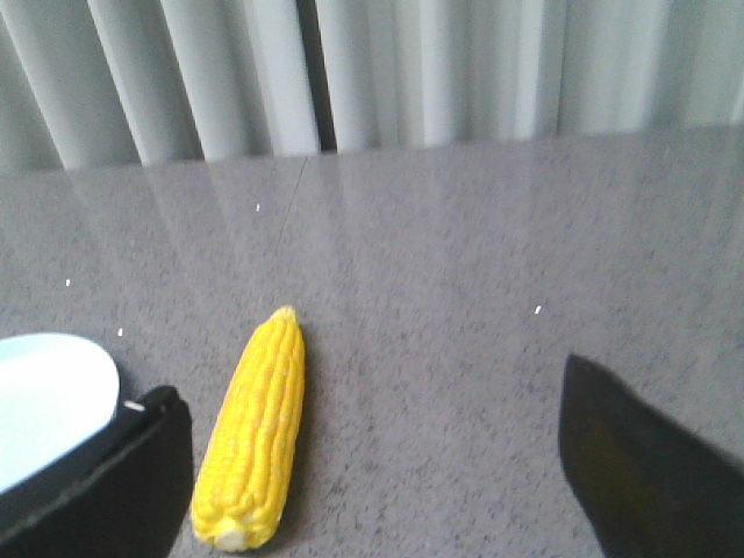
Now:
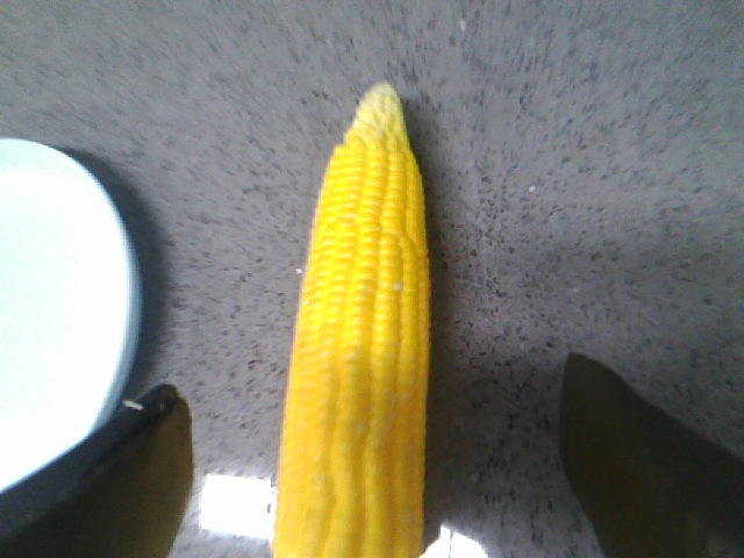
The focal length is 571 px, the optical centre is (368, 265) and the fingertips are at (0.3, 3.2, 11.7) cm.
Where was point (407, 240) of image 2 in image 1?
[292, 358]
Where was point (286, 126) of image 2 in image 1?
[228, 336]
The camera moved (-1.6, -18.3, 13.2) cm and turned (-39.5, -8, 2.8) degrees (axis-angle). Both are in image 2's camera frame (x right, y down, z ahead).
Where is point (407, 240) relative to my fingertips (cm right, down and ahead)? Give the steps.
In image 1: (292, 358)
Lens distortion: small
Corrected for the turn = (292, 358) rotated by (39.5, 8, -2.8) degrees = (365, -65)
Disparity in y = -65 - 240 = -305 px
Pixels from centre = -65 - 265 = -330 px
Depth = (focal length * move down - pixels from centre * move ahead) / disparity = (571 * (-18.3) - (-330) * 13.2) / (-305) = (-10449.3 - (-4356)) / (-305) = -6093.3 / (-305) = 20.0 cm
Right of the camera = (x - centre x) * depth / focal length = (407 - 368) * 20.0 / 571 = 1.4 cm
Down from the camera = (y - centre y) * depth / focal length = (240 - 265) * 20.0 / 571 = -0.9 cm
Offset = (right, down, depth) - fingertips = (1.4, -0.9, 20.0) - (0.3, 3.2, 11.7) = (1.1, -4.1, 8.3) cm
Between the fingers? no
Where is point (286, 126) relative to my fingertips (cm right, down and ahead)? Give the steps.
In image 1: (228, 336)
Lens distortion: small
Corrected for the turn = (228, 336) rotated by (39.5, 8, -2.8) degrees = (290, -88)
Disparity in y = -88 - 126 = -214 px
Pixels from centre = -88 - 265 = -353 px
Depth = (focal length * move down - pixels from centre * move ahead) / disparity = (571 * (-18.3) - (-353) * 13.2) / (-214) = (-10449.3 - (-4659.6)) / (-214) = -5789.7 / (-214) = 27.1 cm
Right of the camera = (x - centre x) * depth / focal length = (286 - 368) * 27.1 / 571 = -3.9 cm
Down from the camera = (y - centre y) * depth / focal length = (126 - 265) * 27.1 / 571 = -6.6 cm
Offset = (right, down, depth) - fingertips = (-3.9, -6.6, 27.1) - (0.3, 3.2, 11.7) = (-4.2, -9.8, 15.4) cm
Between the fingers? no
